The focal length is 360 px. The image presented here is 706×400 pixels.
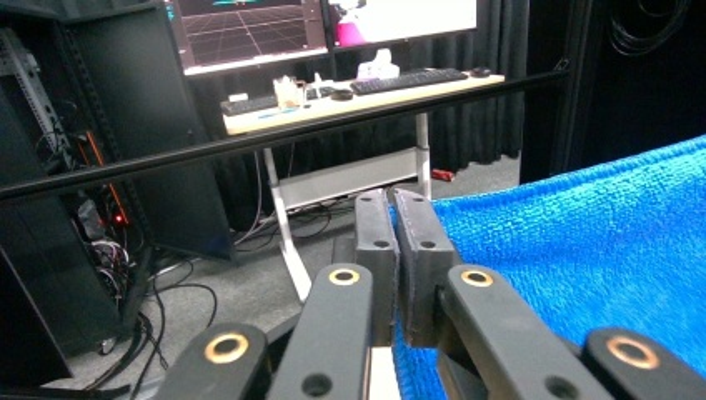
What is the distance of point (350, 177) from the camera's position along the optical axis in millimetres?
1693

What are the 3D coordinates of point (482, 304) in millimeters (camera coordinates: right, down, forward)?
(22, 18, 63)

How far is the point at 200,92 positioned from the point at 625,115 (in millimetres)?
1722

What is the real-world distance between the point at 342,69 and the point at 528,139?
81.3 cm

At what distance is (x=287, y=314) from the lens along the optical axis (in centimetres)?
138.2

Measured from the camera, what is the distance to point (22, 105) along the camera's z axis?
53.19 inches

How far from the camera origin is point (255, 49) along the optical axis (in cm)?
133.2

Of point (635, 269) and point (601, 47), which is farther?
point (601, 47)

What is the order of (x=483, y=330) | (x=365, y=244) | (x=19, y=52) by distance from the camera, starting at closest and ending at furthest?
1. (x=483, y=330)
2. (x=365, y=244)
3. (x=19, y=52)

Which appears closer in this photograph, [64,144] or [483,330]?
[483,330]

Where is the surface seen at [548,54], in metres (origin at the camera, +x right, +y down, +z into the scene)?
(0.678, -0.509, 1.249)

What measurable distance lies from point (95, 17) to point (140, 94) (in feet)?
0.934

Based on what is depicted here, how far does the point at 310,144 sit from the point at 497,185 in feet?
3.709

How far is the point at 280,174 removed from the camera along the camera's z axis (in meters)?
1.838

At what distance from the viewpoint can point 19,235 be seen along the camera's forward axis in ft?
3.453

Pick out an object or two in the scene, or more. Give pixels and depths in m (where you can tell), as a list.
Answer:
- black bar (250,142): 0.927 m
- blue towel (583,250)
- desk (358,95): 1.265 m

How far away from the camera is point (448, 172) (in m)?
2.318

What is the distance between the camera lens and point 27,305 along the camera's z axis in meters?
1.036
